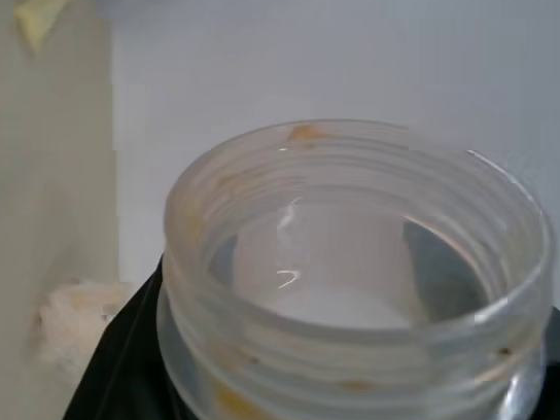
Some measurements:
(1) At what distance from the camera does the spot at (131, 305) appear? (in inches)
Solution: 2.9 inches
(2) At what distance from the camera does the spot at (112, 333) appear? (in inches)
Solution: 2.7 inches
(3) At what distance from the camera does the spot at (163, 301) appear? (in inches)
Solution: 2.8 inches
(4) At what distance from the camera does the spot at (130, 339) appear? (in inches)
Solution: 2.5 inches
